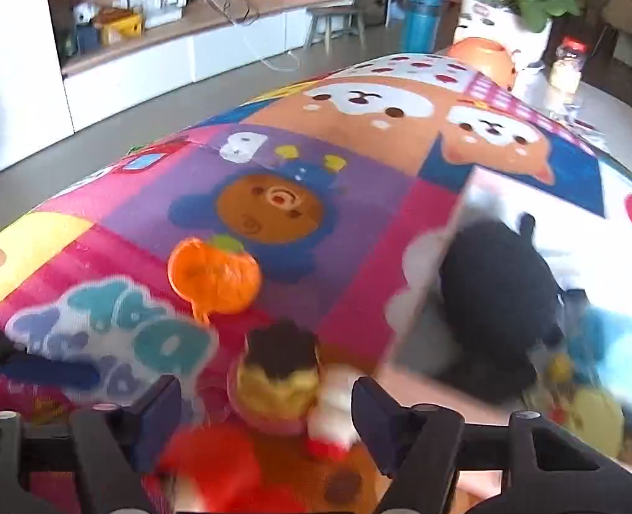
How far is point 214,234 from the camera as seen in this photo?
341 millimetres

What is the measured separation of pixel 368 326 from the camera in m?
0.292

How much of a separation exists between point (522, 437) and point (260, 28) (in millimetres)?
2114

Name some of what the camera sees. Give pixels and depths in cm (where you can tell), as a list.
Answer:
- black plush [494,291]: 24.7 cm
- yellow pudding toy [278,378]: 21.5 cm
- orange translucent toy [212,279]: 28.0 cm
- open pink box [419,345]

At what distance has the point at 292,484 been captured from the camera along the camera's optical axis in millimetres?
213

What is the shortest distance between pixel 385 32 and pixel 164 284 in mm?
2661

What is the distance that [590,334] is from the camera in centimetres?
24.0

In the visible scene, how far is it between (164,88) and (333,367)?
1.695m

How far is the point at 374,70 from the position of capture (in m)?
0.598

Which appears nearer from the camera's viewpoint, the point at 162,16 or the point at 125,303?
the point at 125,303

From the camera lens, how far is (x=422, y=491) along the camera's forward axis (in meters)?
0.064

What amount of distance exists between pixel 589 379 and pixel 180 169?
36.1 centimetres

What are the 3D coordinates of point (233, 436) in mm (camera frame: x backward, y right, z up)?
(-230, -42, -95)

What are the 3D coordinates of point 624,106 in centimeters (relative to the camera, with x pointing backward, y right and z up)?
(-107.1, 91.2, 44.0)

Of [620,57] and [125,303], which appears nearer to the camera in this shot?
[125,303]

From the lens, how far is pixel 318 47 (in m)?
2.169

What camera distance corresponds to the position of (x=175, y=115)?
5.218 feet

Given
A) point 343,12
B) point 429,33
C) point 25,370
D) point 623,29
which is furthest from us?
point 623,29
